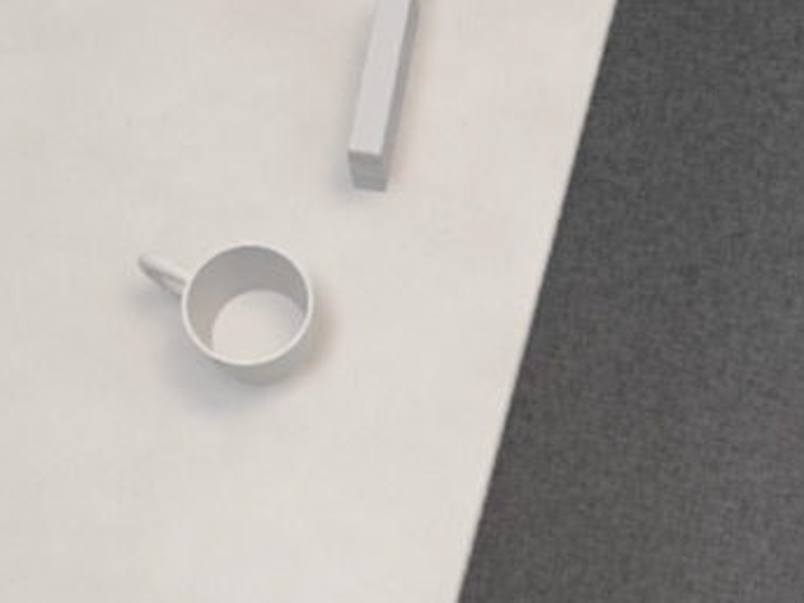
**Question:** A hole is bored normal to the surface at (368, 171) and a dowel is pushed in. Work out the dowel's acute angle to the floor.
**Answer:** about 0 deg

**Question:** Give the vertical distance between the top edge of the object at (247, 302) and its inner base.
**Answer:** about 5.5 cm

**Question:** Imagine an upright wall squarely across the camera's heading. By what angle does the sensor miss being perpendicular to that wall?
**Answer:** about 21 deg

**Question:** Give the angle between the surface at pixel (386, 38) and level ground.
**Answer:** about 0 deg

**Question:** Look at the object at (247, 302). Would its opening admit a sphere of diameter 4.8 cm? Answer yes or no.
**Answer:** yes

